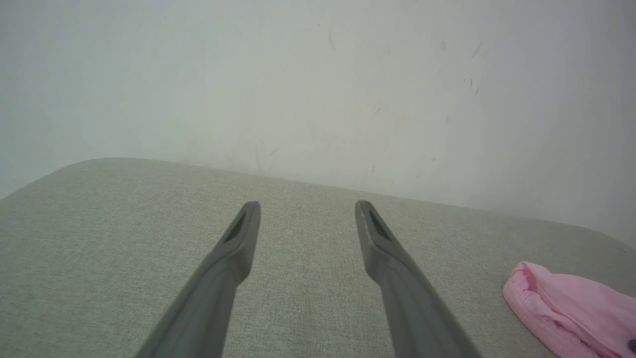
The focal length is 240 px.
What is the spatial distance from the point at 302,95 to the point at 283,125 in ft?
0.245

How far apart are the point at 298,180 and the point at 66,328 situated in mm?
450

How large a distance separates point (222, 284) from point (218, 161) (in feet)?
1.766

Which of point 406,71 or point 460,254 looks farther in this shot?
point 406,71

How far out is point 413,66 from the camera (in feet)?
1.484

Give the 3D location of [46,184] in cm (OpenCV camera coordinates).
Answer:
(-36.7, 1.5, 32.1)

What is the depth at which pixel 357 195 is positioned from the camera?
0.415 m

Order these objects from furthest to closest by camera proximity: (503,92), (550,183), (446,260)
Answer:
(550,183) > (503,92) > (446,260)

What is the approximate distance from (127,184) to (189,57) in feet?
0.869

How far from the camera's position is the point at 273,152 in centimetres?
55.2

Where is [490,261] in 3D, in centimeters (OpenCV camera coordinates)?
(22.0, 11.1, 30.0)

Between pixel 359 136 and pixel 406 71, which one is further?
pixel 359 136

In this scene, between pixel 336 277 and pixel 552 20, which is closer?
pixel 336 277

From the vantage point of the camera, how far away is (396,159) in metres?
0.548

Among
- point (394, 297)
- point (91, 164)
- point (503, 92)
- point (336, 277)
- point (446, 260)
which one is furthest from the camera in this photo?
point (503, 92)

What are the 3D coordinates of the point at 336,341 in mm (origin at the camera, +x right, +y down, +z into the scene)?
(17, 129, 187)

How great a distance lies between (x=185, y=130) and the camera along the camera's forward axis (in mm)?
533

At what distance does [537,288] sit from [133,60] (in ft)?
2.282

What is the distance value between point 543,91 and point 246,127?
0.605 meters

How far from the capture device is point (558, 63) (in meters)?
0.436

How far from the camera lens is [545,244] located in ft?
1.200

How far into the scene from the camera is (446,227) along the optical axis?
14.19 inches

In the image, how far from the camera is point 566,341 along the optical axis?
0.192 metres
